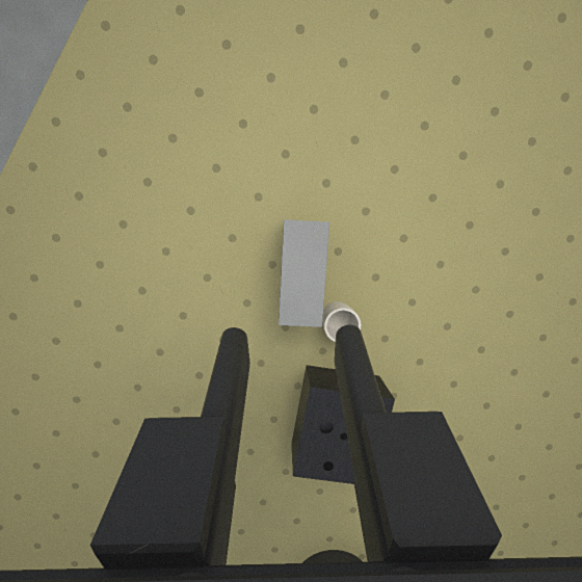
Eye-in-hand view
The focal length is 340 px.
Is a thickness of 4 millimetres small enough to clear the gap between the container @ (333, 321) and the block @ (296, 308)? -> Yes
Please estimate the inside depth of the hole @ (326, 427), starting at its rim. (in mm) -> 5 millimetres
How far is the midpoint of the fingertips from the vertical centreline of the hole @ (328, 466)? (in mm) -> 179 millimetres
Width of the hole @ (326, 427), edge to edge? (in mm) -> 13 millimetres
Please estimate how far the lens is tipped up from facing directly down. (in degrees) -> 11°
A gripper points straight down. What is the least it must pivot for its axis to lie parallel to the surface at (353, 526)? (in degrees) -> 90°
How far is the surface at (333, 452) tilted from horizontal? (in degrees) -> 0°
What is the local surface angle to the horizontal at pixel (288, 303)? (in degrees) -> 0°
